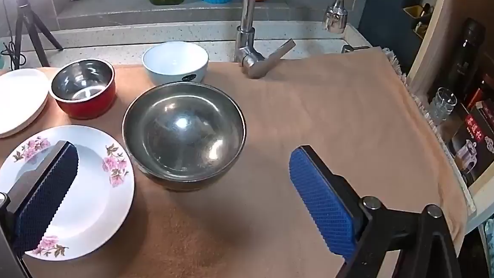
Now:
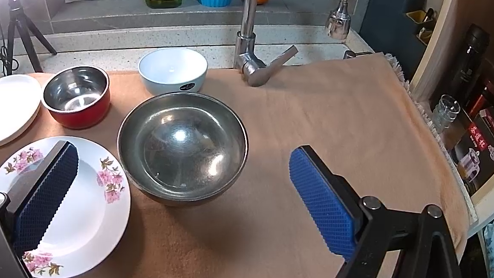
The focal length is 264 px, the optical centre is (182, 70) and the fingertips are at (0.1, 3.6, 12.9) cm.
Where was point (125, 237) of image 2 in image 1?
[128, 220]
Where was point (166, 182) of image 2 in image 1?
[168, 165]
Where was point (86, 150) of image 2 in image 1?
[92, 139]
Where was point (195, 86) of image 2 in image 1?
[196, 77]
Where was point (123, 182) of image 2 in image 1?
[128, 167]
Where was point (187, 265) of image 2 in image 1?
[188, 247]
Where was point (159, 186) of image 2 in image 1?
[161, 170]
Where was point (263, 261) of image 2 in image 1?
[261, 246]
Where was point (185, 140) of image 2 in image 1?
[186, 128]
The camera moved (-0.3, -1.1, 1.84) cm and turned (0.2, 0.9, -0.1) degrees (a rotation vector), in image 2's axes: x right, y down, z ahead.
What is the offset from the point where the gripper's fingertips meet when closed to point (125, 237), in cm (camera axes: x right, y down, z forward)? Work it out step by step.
In image 1: (128, 220)
Lens distortion: too large to triangulate
Depth by eye ≈ 25.1 cm
Right of the camera ≈ -6.4 cm
Down from the camera ≈ 19.0 cm
Offset = (right, down, depth) − fingertips = (-6.4, 19.0, 25.1) − (0.1, 3.6, 12.9) = (-6.5, 15.4, 12.2) cm
Between the fingers? no
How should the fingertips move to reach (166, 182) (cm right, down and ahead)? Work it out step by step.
In image 1: (168, 165)
Lens distortion: too large to triangulate
Depth by eye ≈ 27.0 cm
Right of the camera ≈ -1.7 cm
Down from the camera ≈ 12.2 cm
Offset = (right, down, depth) − fingertips = (-1.7, 12.2, 27.0) − (0.1, 3.6, 12.9) = (-1.8, 8.6, 14.1) cm
Between the fingers? no
